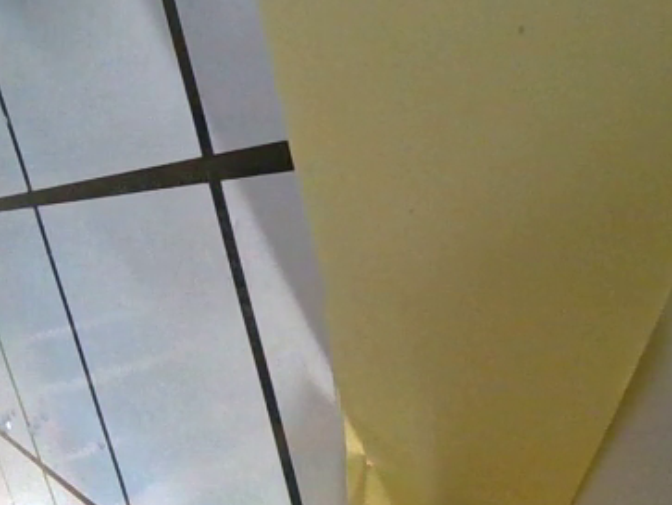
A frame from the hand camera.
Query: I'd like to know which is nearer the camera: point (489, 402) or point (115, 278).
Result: Point (489, 402).
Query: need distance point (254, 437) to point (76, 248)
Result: About 0.075 m.
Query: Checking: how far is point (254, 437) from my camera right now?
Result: About 0.130 m.
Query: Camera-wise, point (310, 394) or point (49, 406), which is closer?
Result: Point (310, 394).
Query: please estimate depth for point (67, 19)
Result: About 0.143 m.
